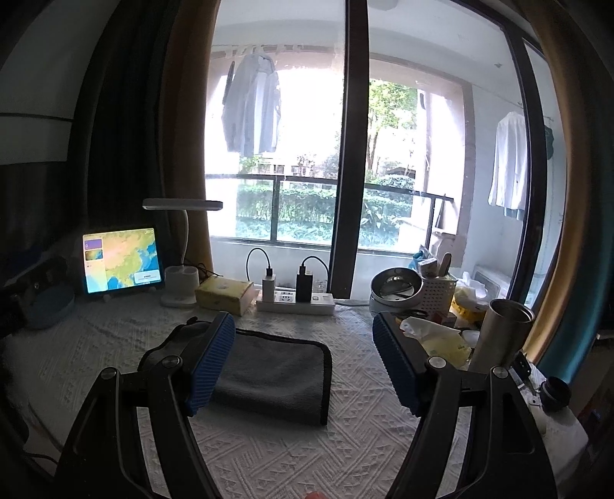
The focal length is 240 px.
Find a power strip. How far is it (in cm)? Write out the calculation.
Position in the image: (284, 304)
Opposite edges: (256, 300), (334, 304)
Size in the image = √((334 − 256)² + (304 − 300)²) = 78 px
Real size ≈ 18.9 cm
Distance = focal length × real size / size in the image = 240 × 18.9 / 78 = 58.2 cm
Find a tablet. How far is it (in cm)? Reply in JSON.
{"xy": [118, 258], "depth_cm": 49.5}
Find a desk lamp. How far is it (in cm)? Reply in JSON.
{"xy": [182, 281], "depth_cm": 53.8}
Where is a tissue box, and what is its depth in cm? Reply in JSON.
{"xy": [218, 293], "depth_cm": 50.8}
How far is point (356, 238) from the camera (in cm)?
69.1
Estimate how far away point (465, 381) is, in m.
0.061
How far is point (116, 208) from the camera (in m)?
0.562
